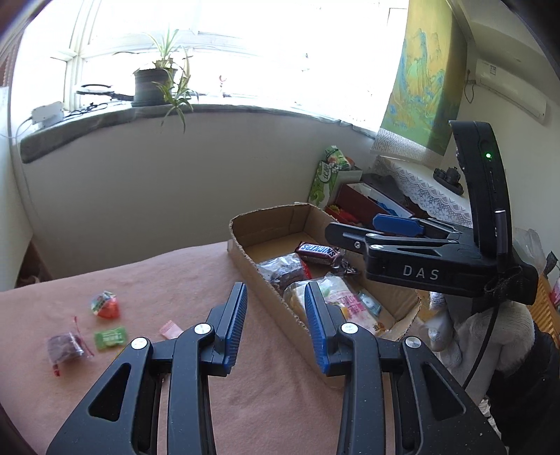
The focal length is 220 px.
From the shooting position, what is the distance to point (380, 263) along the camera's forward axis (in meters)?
0.109

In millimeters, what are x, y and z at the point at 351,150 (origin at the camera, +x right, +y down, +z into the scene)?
(369, -406, 964)

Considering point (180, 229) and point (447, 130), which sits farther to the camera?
point (447, 130)

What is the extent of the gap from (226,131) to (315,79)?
1.279 m

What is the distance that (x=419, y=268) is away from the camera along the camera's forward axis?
97mm

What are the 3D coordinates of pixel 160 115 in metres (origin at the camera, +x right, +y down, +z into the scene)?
(-0.324, -0.326, 0.473)

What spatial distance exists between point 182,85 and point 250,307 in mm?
488

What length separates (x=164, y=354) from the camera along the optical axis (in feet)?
0.208

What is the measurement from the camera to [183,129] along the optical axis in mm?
538

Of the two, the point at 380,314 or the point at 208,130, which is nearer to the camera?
the point at 380,314

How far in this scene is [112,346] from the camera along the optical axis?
6.73 inches

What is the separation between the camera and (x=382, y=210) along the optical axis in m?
0.756

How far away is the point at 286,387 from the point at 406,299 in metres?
0.203

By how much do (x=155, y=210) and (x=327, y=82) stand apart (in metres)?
1.662

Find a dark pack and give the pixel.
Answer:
[67, 350]

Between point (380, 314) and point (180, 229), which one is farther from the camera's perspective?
point (180, 229)

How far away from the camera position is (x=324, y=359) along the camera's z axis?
0.068m

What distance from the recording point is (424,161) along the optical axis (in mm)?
1413
